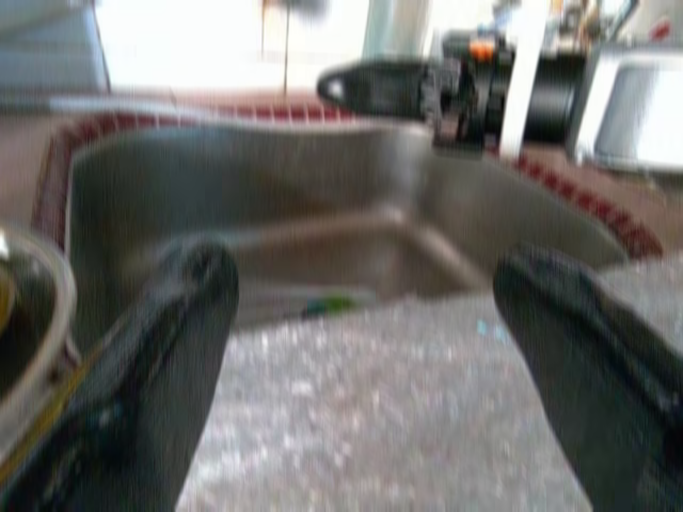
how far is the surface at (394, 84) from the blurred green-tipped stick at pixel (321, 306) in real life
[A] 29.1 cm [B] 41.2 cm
[A]

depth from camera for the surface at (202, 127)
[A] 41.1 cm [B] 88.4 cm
[A]

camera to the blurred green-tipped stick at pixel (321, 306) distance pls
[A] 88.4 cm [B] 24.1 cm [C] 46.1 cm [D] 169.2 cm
[C]

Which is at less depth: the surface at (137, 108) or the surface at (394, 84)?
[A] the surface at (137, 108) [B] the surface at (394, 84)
[B]

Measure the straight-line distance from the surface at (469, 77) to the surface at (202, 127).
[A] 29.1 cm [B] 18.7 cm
[A]

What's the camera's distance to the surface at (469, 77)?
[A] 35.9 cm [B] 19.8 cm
[B]

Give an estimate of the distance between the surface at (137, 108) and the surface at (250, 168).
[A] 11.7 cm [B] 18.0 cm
[A]

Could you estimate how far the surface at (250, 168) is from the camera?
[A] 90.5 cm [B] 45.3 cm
[B]

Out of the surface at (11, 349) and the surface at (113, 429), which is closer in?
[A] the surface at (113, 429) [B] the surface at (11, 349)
[A]

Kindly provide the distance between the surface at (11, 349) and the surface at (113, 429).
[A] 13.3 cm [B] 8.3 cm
[A]

